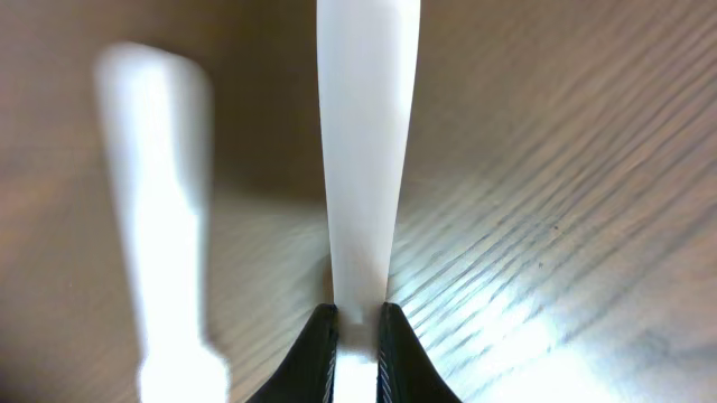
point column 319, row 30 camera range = 0.116 metres
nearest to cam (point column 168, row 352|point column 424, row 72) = Point column 424, row 72
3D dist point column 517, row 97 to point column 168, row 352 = 0.163 metres
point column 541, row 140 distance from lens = 0.122 metres
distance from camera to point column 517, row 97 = 0.119 metres
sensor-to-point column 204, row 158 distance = 0.127 metres
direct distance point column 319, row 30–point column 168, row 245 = 0.094 metres
